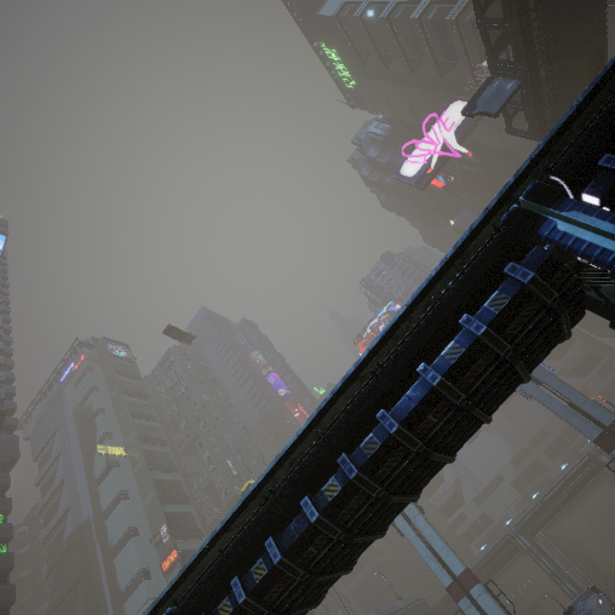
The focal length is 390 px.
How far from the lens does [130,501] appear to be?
5371 centimetres

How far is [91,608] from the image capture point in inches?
1901

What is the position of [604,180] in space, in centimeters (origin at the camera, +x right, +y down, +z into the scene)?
(570, -238, 758)

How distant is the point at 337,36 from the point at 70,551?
92325mm

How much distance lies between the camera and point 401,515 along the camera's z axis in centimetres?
2890

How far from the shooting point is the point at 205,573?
9.20 m

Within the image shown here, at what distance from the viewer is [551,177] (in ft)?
26.4

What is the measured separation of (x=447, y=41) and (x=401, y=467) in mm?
59085

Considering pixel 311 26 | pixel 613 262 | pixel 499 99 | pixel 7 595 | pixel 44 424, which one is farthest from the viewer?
pixel 44 424

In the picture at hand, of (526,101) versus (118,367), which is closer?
(526,101)

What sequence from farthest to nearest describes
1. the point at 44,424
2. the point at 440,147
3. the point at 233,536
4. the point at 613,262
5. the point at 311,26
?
the point at 44,424, the point at 311,26, the point at 440,147, the point at 233,536, the point at 613,262

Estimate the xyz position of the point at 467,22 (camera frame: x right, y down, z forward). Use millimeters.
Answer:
(18347, -32152, 46808)

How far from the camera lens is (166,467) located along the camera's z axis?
2377 inches

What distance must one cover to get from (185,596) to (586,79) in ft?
113

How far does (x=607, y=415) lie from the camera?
24069mm

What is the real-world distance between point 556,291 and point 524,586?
94070 mm

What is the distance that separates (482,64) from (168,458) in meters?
72.3

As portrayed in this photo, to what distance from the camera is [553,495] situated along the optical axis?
44.3m

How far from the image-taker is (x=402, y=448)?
26.3 ft

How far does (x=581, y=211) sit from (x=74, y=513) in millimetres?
74570

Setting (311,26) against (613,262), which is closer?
(613,262)

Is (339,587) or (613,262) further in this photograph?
(339,587)

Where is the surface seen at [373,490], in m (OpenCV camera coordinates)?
(1.43, 3.99, 8.03)
